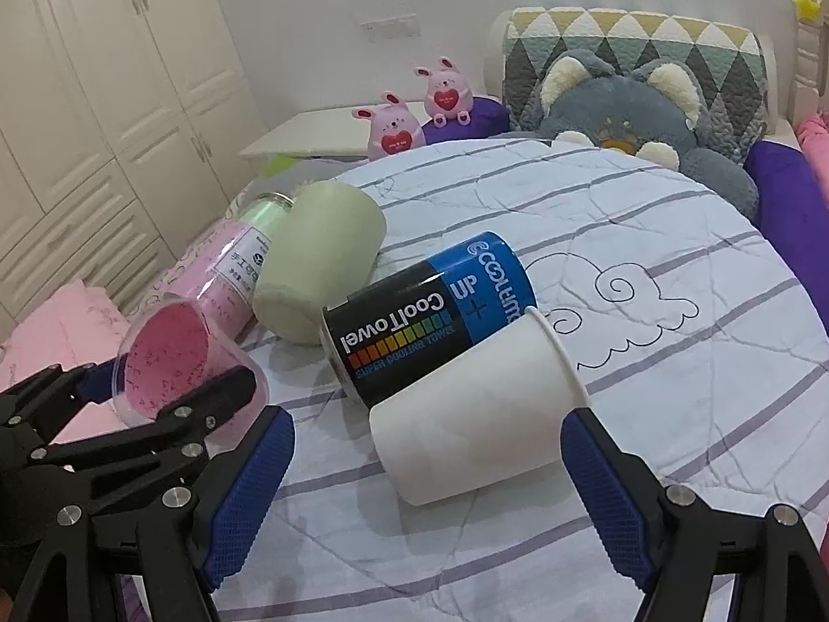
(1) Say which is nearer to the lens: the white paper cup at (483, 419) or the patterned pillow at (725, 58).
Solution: the white paper cup
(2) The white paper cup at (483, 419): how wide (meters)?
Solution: 0.057 m
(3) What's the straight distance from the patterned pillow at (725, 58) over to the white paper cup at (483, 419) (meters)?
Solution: 0.990 m
